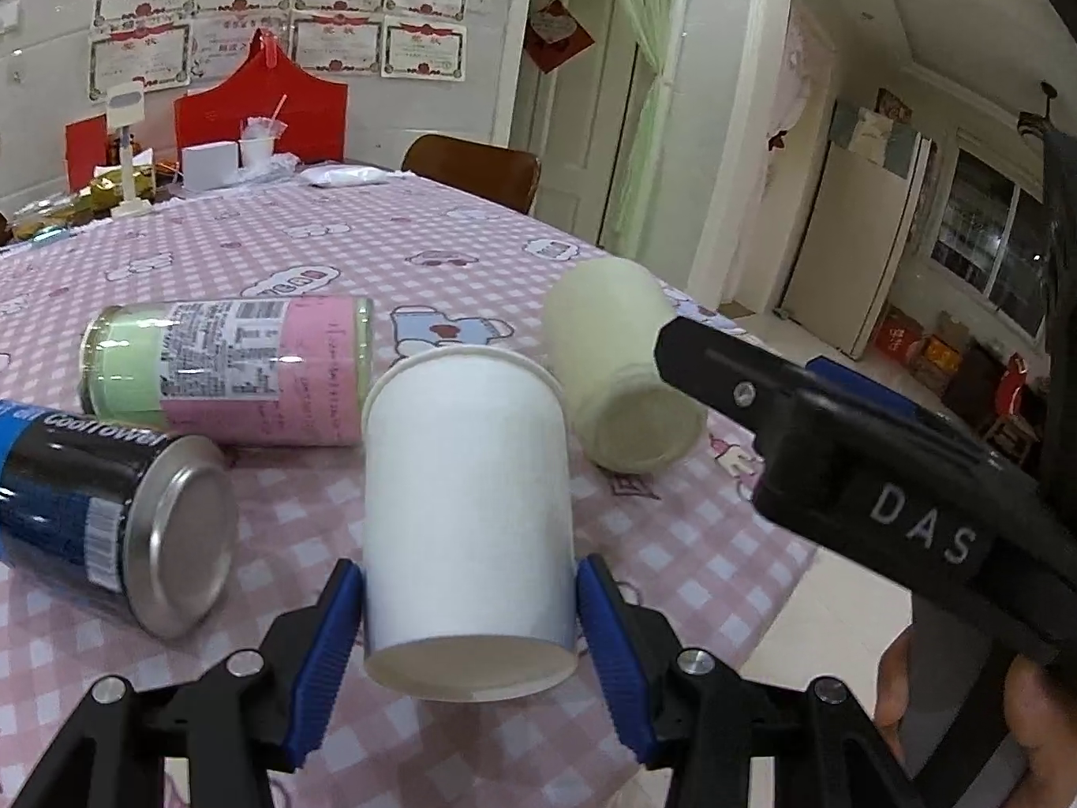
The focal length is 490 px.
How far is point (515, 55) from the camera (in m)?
1.235
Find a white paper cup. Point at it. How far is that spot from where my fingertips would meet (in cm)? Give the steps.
Where the fingertips would meet: at (465, 572), depth: about 13.1 cm
White paper cup: at (469, 503), depth: about 10.9 cm
Ahead = object depth - fingertip depth = 10.9 - 13.1 = -2.2 cm
Right of the fingertips: about 0.1 cm
Down from the fingertips: about -2.2 cm
Total distance = sqrt(ahead^2 + right^2 + down^2) = sqrt((-2.2)^2 + 0.1^2 + (-2.2)^2) = 3.1 cm
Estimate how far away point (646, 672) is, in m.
0.073
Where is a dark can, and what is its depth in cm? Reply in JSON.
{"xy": [127, 517], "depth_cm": 10.1}
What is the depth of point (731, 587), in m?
0.180
